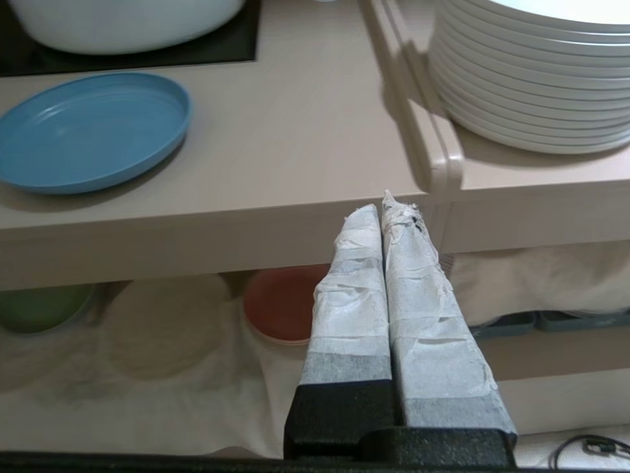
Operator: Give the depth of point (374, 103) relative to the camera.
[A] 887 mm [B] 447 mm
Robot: [B] 447 mm
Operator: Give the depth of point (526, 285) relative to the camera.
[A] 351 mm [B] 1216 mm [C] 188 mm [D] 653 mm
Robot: [D] 653 mm
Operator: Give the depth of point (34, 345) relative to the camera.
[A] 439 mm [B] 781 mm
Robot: [B] 781 mm
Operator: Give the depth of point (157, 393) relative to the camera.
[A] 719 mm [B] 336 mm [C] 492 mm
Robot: [A] 719 mm
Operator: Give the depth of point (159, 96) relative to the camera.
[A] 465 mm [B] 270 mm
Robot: [A] 465 mm
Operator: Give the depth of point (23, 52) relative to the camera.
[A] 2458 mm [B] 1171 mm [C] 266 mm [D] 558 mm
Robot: [D] 558 mm
